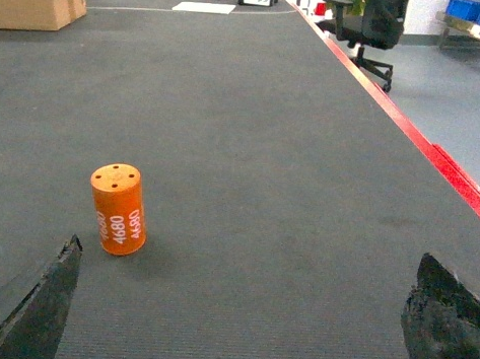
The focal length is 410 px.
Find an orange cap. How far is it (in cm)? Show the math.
Position in the image: (119, 211)
Edge pixels: (113, 163), (127, 254)
Size in the image = √((127 − 113)² + (254 − 163)²) = 92 px
Physical size ≈ 9.1 cm
Distance from the camera = focal length × physical size ÷ size in the image = 410 × 9.1 ÷ 92 = 40.6 cm
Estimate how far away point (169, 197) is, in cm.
49.0
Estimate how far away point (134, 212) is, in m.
0.38
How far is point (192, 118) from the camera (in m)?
0.69
